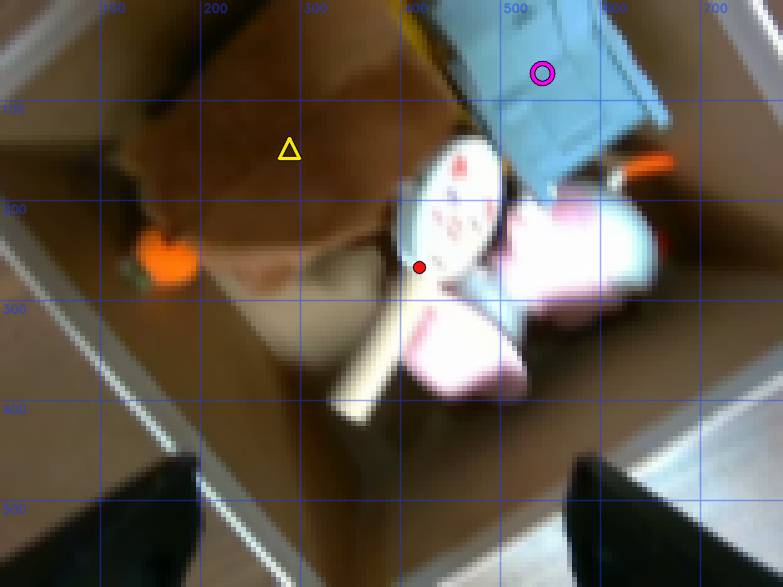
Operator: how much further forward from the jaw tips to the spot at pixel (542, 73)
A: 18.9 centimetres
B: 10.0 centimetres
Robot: B
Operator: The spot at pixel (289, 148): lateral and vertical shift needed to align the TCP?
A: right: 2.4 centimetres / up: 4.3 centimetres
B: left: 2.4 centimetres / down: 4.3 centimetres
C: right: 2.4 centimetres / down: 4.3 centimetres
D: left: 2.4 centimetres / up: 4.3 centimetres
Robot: D
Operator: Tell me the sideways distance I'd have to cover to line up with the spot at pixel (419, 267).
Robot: Right: 1.5 centimetres
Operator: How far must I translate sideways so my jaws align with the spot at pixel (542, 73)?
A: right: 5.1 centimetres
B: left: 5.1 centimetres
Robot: A
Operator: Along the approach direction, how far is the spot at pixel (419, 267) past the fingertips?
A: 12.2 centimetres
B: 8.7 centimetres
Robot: B
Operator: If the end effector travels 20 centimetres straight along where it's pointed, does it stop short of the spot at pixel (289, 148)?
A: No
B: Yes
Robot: A
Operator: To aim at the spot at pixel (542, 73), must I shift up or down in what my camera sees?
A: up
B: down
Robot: A
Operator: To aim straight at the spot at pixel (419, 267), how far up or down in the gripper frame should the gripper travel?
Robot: Up: 0.5 centimetres
